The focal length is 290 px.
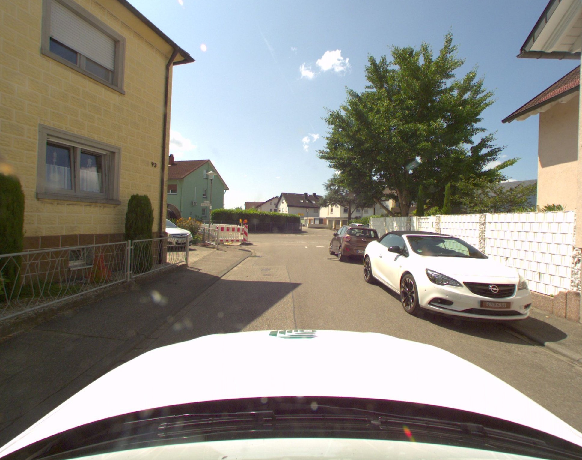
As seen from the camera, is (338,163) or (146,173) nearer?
(146,173)

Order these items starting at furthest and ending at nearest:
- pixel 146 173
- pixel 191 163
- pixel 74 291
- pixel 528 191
pixel 191 163 → pixel 528 191 → pixel 146 173 → pixel 74 291

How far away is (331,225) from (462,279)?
54608 millimetres

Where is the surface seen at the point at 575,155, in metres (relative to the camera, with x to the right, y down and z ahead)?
(4.89, -1.26, 4.98)

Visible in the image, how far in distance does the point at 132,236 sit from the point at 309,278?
4.64 m

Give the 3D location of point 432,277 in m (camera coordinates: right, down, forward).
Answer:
(2.28, 0.75, 4.76)

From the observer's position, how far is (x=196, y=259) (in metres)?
10.5

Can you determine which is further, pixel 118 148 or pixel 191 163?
pixel 191 163

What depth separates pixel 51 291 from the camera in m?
5.16

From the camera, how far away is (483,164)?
14.8m

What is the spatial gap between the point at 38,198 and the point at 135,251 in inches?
89.4

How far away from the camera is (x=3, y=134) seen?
17.0ft

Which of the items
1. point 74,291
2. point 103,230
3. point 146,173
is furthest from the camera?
point 146,173

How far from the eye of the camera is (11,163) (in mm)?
5318

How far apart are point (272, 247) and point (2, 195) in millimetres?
13365

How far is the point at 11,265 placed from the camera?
4736 mm

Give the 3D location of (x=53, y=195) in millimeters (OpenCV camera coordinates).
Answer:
(-4966, -709, 6014)

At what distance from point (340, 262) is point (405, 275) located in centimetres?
621

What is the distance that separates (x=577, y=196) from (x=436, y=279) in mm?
2847

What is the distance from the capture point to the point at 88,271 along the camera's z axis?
700 cm

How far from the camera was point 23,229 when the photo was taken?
4.82 meters

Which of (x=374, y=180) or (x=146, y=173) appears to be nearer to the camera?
(x=146, y=173)

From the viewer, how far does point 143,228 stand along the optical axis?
7281 mm
